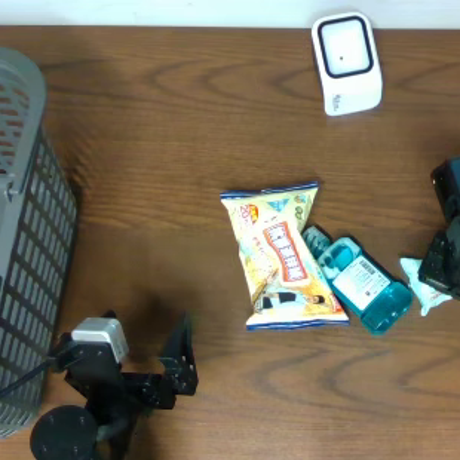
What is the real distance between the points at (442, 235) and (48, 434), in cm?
50.9
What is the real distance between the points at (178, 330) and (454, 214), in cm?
32.9
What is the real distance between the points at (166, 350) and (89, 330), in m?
0.10
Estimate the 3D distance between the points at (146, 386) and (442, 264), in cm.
38.5
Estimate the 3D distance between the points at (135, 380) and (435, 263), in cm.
38.6
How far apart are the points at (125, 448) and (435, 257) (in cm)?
42.5
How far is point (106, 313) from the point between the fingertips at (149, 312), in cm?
4.8
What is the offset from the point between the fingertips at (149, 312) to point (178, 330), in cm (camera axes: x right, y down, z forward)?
4.2, 1.6, -4.5
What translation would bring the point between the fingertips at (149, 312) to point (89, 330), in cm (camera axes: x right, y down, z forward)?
-5.9, 1.8, -2.8
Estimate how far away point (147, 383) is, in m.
0.68
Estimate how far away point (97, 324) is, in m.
0.75
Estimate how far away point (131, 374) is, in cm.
69.2
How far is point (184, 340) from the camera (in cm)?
74.4
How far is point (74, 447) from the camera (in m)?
0.58
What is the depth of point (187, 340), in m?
0.74
